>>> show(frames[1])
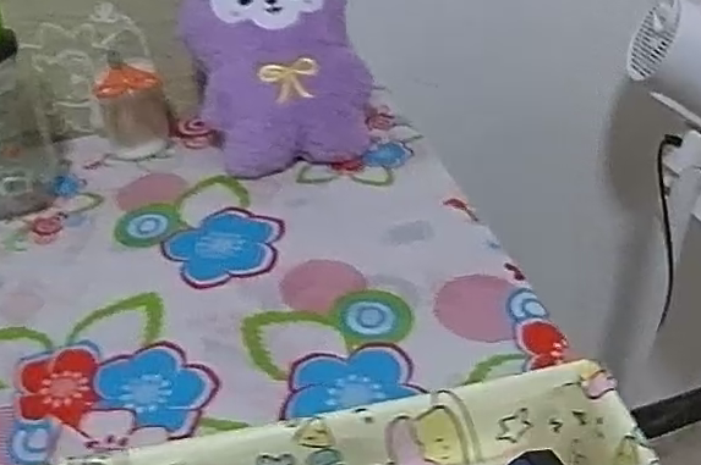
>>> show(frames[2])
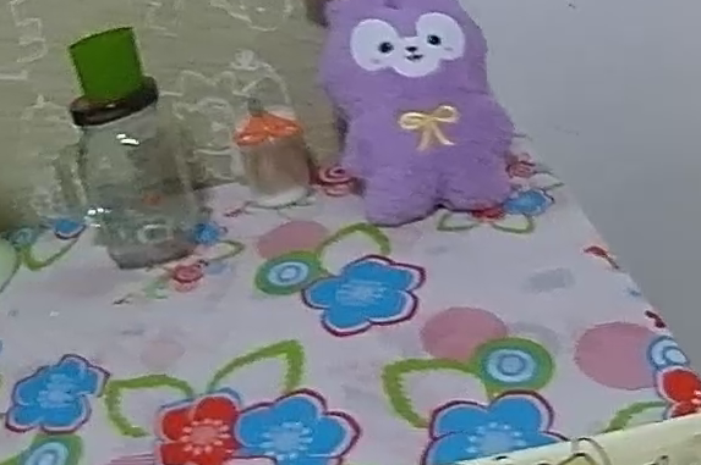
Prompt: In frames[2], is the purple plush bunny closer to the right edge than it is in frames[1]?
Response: Yes

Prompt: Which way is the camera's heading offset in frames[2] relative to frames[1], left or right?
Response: Left

